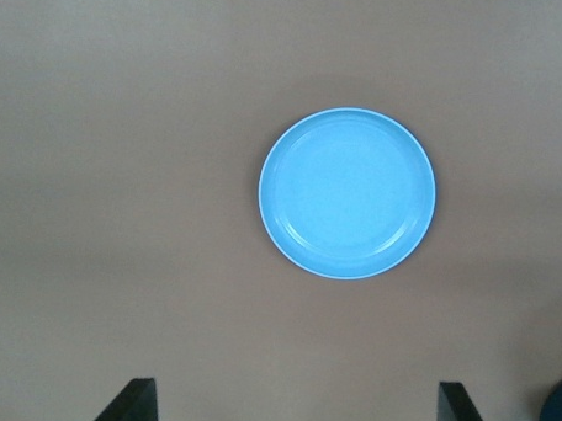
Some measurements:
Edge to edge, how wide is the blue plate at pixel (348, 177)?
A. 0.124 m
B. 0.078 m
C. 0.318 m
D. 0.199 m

D

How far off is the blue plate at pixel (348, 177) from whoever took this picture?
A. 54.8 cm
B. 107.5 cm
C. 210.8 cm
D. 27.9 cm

A

